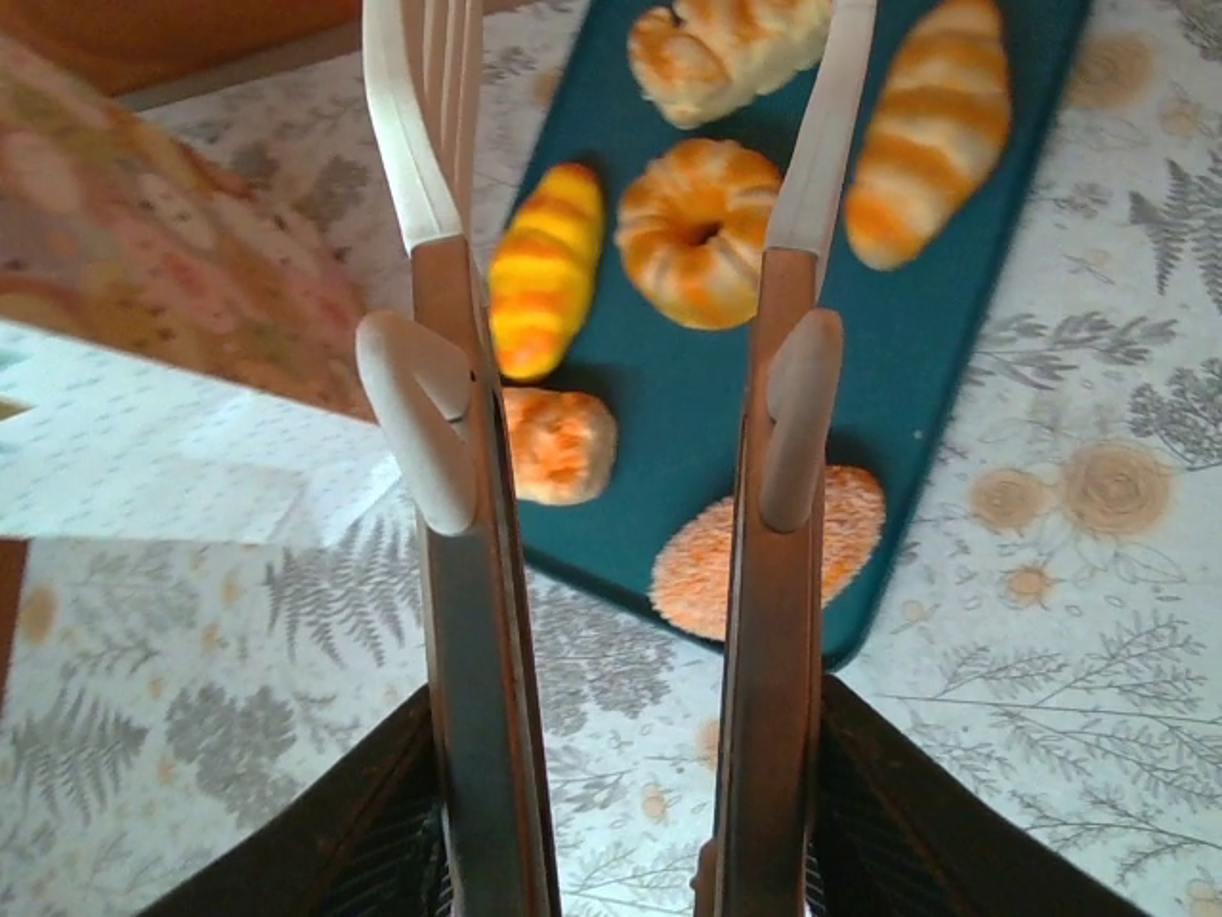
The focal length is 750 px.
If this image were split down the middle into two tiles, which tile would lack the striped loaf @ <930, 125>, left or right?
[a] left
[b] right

a

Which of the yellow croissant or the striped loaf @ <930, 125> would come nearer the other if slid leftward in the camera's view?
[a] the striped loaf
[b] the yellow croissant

a

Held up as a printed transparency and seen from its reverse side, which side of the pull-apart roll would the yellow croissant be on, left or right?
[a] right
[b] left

a

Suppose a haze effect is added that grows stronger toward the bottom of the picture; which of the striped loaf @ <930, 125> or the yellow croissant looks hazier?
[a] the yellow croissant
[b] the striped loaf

a

